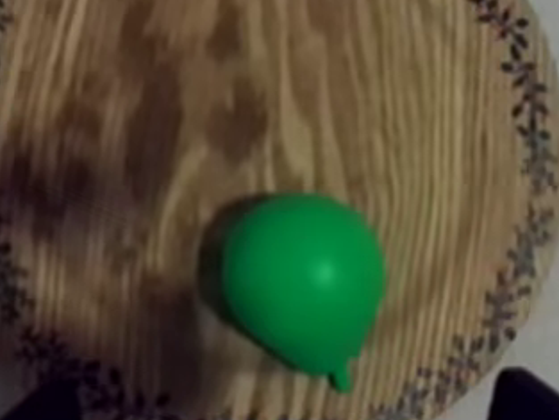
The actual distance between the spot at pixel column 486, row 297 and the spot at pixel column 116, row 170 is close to 17.4 centimetres.
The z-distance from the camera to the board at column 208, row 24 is 29.1 centimetres.
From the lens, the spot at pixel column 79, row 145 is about 27.6 centimetres away.
